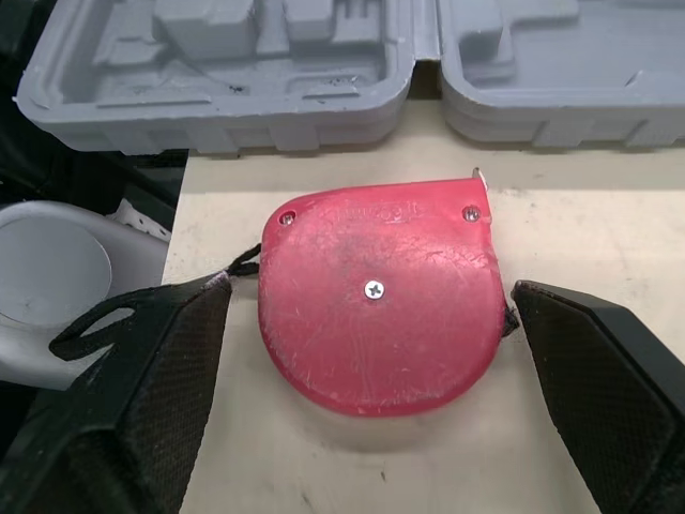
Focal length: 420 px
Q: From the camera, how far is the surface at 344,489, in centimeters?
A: Approximately 9.2 centimeters
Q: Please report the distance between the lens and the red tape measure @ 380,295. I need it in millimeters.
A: Approximately 92 millimeters
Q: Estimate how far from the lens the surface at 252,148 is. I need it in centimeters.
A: Approximately 13.1 centimeters
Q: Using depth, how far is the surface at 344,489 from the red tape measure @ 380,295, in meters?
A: Approximately 0.044 meters
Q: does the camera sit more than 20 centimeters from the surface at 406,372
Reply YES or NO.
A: NO
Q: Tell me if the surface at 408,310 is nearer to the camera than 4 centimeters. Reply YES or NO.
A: NO
